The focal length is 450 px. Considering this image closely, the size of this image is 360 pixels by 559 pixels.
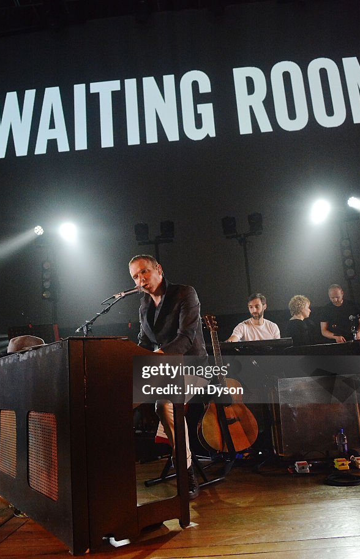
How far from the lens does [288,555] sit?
1599 mm

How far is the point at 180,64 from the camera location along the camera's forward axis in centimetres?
690

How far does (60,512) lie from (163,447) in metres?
2.60

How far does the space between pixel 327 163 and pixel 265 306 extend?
9.44 ft

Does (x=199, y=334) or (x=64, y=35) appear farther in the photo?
(x=64, y=35)

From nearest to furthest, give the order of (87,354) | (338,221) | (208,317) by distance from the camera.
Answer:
(87,354) → (208,317) → (338,221)

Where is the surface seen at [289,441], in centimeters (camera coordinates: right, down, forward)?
(82, 120, 335)

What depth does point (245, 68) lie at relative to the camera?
268 inches

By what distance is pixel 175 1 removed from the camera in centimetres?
704

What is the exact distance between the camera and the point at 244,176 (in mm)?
6953

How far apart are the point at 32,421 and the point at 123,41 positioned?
6.61 m

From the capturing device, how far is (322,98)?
6624 millimetres

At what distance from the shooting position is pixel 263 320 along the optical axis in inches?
209

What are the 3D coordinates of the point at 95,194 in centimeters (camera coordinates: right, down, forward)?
(-131, -132, 698)

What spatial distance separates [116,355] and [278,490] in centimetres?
152

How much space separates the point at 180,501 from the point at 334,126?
6207 millimetres

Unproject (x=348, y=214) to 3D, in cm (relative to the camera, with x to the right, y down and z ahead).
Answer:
(248, -96, 660)

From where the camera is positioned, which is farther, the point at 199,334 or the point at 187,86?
the point at 187,86

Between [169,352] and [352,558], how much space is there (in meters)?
1.33

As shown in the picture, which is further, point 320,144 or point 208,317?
point 320,144

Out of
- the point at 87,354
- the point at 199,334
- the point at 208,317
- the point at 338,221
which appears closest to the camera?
the point at 87,354

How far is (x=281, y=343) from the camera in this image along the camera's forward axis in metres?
3.88

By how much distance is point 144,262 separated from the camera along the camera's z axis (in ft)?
9.20
